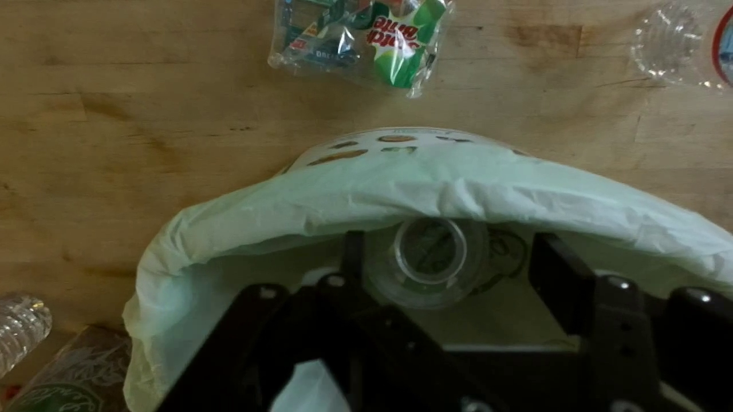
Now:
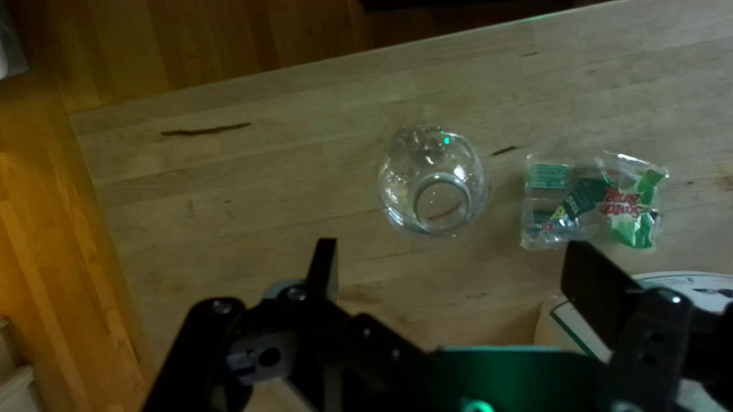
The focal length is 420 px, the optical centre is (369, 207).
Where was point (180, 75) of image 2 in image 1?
out of view
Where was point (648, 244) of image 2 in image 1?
[408, 84]
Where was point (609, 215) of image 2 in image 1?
[374, 44]
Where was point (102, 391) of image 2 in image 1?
out of view
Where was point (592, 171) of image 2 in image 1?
out of view
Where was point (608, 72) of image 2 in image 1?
out of view
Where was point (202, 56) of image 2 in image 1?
out of view
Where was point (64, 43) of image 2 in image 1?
out of view
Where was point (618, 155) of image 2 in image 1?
out of view
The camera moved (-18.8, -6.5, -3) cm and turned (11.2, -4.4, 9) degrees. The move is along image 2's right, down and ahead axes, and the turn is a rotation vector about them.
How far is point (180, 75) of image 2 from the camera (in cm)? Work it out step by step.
Same point in image 1: out of view, so can't triangulate
Depth by eye ≈ 124.1 cm
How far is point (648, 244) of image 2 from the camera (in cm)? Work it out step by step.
Same point in image 1: (408, 84)
Lens distortion: small
Without the rotation = (408, 84) rotated by (-11.2, 4.4, -9) degrees = (426, 162)
Shift in x = 426 − 648 = -222 px
Pixels from centre = 426 − 369 = 57 px
Depth = (focal length × move right − pixels from centre × move ahead) ÷ shift = (420 × (-18.8) − 57 × (-3)) ÷ (-222) = (-7896 − (-171)) ÷ (-222) = -7725 ÷ (-222) = 34.8 cm
